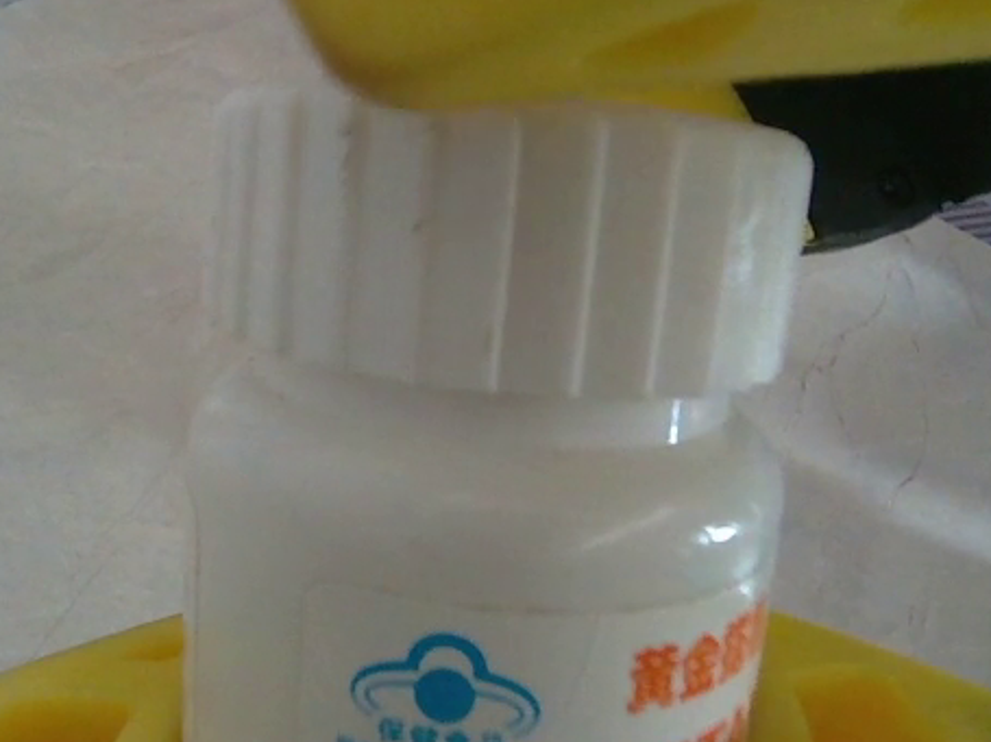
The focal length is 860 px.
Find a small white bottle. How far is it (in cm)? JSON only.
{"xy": [484, 497], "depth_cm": 5.4}
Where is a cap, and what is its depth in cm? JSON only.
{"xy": [571, 251], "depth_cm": 5.3}
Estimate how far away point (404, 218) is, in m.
0.054
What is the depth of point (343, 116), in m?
0.055
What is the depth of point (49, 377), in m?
0.376
